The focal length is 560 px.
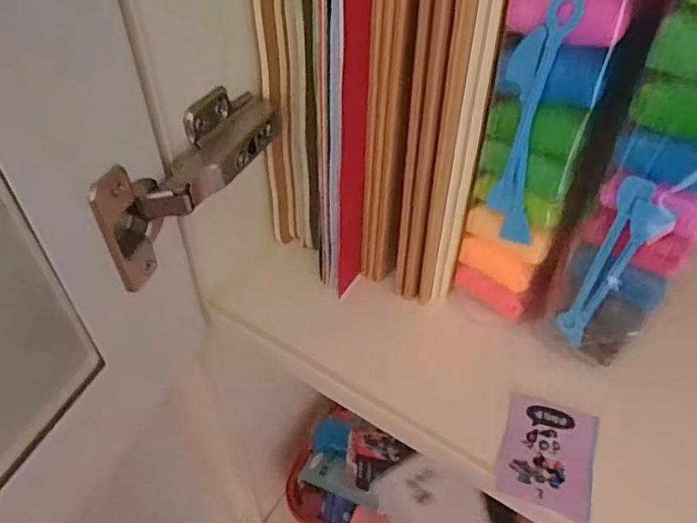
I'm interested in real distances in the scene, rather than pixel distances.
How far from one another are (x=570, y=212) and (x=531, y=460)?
0.119 metres

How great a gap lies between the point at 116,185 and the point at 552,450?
0.236 metres

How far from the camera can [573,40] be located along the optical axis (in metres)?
0.215

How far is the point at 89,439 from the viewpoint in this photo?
25.9 cm

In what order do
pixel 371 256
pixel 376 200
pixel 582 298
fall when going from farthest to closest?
pixel 371 256, pixel 376 200, pixel 582 298

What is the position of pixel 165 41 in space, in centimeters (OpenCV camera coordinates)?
(-7.5, -8.9, 22.5)

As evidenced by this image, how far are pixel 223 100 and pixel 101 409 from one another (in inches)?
6.36

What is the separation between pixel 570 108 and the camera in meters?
0.232

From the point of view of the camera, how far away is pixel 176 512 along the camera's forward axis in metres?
0.530

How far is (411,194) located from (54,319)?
18.3 cm

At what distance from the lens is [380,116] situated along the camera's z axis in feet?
0.882

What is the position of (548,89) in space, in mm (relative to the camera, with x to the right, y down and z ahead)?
(78, -68, 230)

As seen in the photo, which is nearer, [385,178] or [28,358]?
[28,358]

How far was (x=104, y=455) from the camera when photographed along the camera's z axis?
27.6 centimetres

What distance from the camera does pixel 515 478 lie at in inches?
10.55

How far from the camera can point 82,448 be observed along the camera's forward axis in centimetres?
25.5

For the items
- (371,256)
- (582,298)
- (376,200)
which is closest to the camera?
(582,298)

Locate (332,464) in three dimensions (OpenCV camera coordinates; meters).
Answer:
(-0.017, 0.206, 0.560)

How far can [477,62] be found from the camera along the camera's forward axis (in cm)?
24.1

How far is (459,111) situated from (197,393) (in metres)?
0.268

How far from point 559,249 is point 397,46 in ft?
0.409

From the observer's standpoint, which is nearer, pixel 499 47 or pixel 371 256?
pixel 499 47

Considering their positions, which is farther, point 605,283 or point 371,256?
point 371,256
